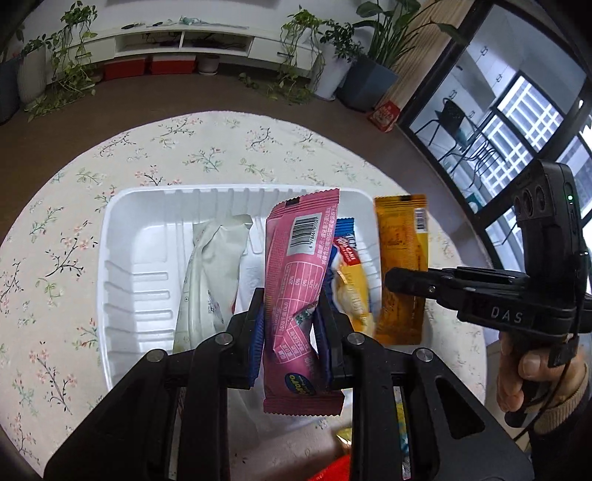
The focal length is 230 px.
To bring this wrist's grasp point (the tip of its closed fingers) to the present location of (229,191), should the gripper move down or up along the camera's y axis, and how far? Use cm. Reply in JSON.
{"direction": "up", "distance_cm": 7.6}

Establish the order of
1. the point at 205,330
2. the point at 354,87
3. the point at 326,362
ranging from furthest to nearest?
the point at 354,87, the point at 205,330, the point at 326,362

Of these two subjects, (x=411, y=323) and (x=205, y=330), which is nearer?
(x=205, y=330)

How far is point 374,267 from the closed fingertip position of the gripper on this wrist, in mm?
141

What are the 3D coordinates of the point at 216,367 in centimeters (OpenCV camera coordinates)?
(-2.3, 4.1, 6.1)

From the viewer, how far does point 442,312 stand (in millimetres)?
248

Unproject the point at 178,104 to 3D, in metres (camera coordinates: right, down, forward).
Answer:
(-0.647, -0.780, 1.055)

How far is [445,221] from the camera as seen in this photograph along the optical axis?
1.480 metres

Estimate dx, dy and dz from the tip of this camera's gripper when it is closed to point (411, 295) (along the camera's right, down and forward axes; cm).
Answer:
(9.5, 1.0, 2.5)

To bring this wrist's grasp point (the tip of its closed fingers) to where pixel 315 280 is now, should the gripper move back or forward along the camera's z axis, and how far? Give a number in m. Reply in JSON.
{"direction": "back", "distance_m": 0.027}

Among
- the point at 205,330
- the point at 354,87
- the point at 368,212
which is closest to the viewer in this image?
the point at 205,330

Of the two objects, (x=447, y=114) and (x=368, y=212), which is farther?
(x=447, y=114)

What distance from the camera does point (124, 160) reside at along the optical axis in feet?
0.651

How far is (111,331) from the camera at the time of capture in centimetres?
10.2

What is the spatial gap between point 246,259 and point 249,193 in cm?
6.0

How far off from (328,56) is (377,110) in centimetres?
70.4

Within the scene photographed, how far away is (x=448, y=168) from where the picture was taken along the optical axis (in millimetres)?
1954

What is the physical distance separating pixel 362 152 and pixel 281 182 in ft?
4.495

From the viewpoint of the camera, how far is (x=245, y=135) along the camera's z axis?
0.284 meters

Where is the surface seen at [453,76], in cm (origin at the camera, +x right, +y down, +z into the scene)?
(182.3, -180.3, 155.1)

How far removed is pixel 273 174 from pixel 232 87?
1.521 metres

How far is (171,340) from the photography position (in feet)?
0.445

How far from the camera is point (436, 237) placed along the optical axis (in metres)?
0.330

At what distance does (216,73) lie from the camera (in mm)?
1411

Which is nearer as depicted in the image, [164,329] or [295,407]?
[295,407]

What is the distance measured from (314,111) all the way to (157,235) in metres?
1.650

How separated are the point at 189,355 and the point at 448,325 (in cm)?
31.5
